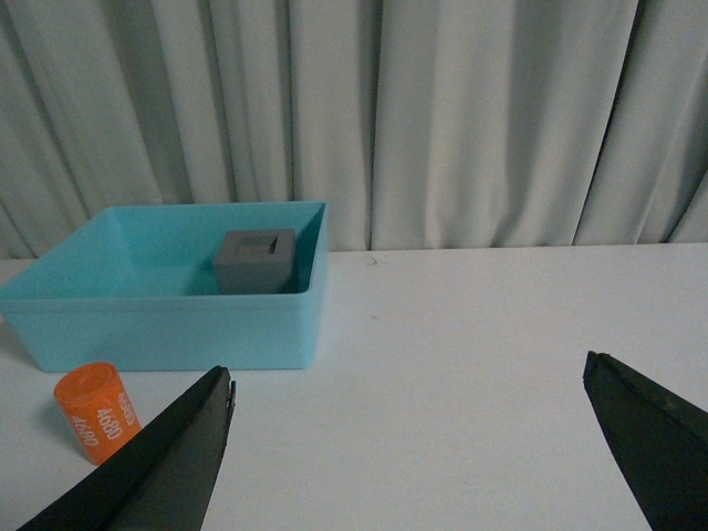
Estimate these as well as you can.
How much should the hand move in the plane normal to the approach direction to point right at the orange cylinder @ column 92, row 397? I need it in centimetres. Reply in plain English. 21.3 cm left and 18.7 cm down in the gripper's own frame.
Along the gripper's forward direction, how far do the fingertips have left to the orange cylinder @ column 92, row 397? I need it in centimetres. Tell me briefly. Close to 16.9 cm.
